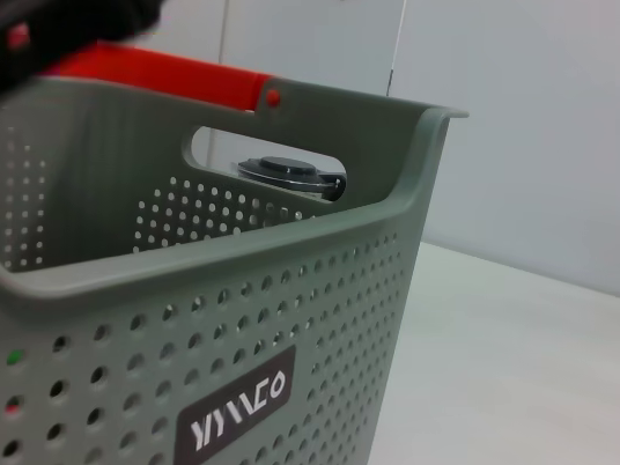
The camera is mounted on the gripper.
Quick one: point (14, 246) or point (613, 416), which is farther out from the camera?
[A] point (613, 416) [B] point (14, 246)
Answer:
A
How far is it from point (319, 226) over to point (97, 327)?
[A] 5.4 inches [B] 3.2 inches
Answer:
B
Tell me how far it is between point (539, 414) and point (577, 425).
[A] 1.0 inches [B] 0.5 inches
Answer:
A
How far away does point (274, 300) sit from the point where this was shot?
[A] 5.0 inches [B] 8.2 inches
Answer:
B
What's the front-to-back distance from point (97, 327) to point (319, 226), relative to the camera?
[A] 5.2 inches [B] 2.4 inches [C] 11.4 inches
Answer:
B
